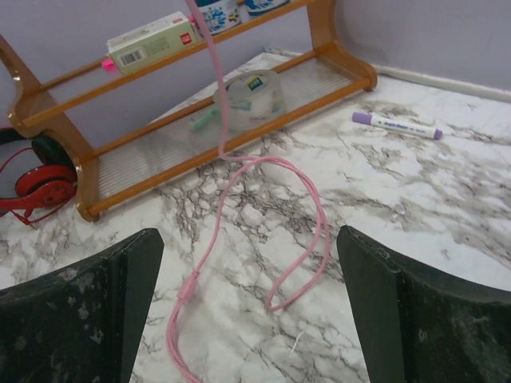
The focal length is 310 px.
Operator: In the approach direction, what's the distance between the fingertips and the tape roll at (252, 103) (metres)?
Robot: 0.327 m or so.
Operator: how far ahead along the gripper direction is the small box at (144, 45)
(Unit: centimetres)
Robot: Approx. 32.5 cm.
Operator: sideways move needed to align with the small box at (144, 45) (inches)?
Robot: About 5.5 in left, I think.
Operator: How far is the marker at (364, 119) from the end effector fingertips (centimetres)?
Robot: It measures 36.3 cm.
